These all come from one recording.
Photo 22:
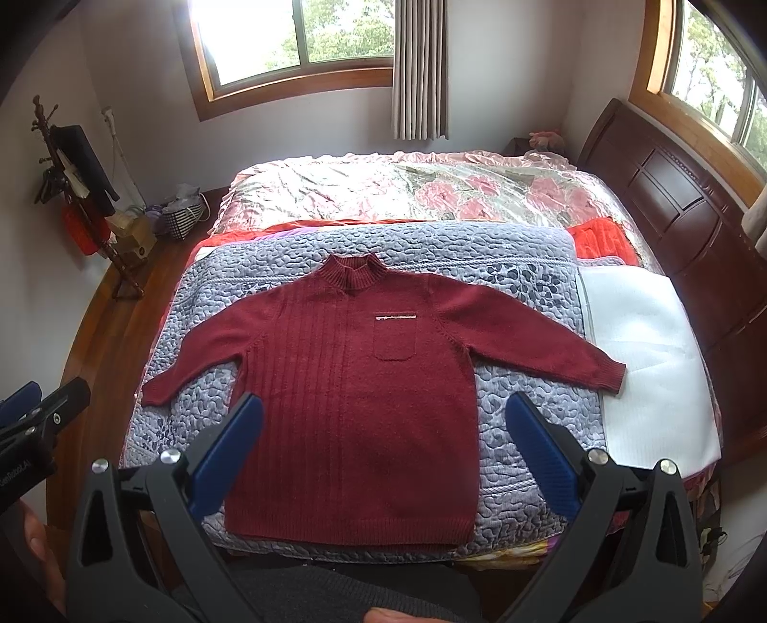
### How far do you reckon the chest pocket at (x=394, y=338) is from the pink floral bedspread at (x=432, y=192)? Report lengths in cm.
87.8

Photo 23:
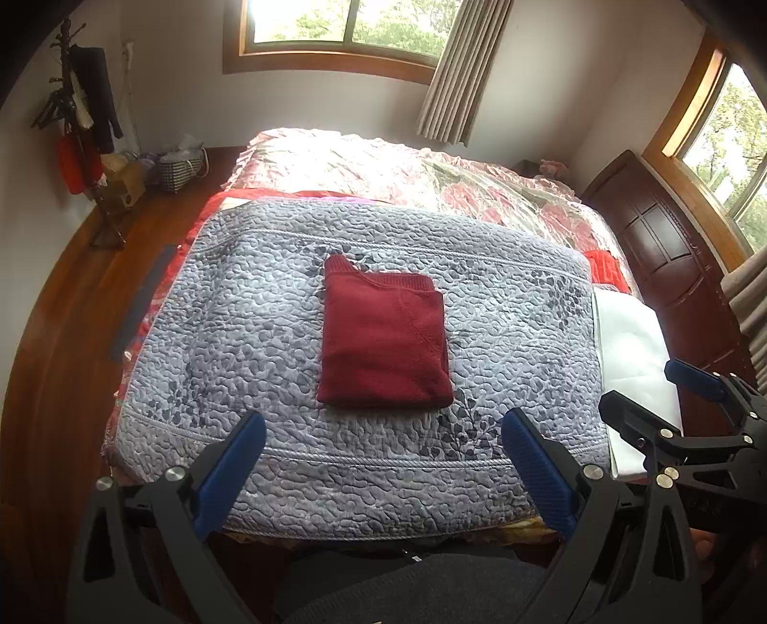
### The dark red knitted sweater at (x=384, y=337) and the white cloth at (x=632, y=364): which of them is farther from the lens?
white cloth

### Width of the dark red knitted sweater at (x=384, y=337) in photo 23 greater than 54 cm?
No.

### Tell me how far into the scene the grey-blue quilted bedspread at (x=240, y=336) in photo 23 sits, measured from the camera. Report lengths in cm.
51.6

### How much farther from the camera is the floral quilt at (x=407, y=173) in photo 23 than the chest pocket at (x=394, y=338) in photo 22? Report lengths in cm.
67.6

